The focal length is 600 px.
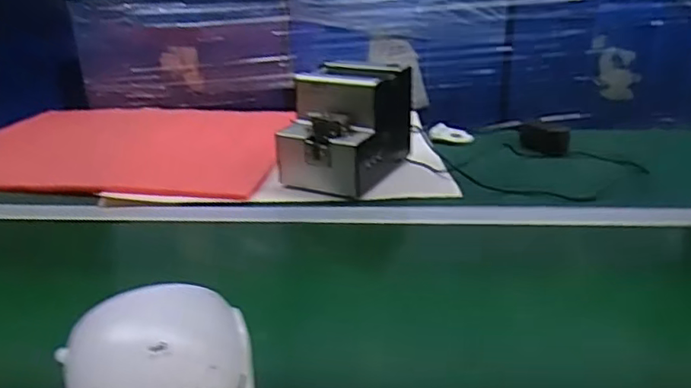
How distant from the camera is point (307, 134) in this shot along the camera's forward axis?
2.612ft

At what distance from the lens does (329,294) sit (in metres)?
1.185

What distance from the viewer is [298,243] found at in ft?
3.884

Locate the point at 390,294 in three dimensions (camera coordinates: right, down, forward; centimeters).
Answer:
(9.0, 20.0, 119.7)

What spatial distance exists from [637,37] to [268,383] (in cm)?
95.5

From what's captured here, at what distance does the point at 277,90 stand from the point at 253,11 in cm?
15.4

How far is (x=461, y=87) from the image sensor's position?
116.1cm

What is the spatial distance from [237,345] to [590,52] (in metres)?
0.988

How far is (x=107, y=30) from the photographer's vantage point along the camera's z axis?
3.670 ft

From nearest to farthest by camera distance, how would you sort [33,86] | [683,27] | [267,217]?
[267,217], [683,27], [33,86]

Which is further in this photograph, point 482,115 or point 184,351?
point 482,115

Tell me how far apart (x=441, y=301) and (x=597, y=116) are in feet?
1.579

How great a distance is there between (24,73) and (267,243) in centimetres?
141.1

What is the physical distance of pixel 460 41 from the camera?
1129 mm

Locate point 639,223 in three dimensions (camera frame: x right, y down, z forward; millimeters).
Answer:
(380, 38, 778)

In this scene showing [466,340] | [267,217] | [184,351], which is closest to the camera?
[184,351]

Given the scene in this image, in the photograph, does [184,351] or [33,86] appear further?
[33,86]

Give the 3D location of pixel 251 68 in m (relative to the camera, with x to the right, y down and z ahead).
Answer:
(-0.182, -0.243, 1.170)

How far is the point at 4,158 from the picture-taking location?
1.039 metres

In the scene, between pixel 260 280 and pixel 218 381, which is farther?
pixel 260 280

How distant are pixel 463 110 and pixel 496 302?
1.340ft

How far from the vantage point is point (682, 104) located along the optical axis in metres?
1.155

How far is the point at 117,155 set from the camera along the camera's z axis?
1.108 metres
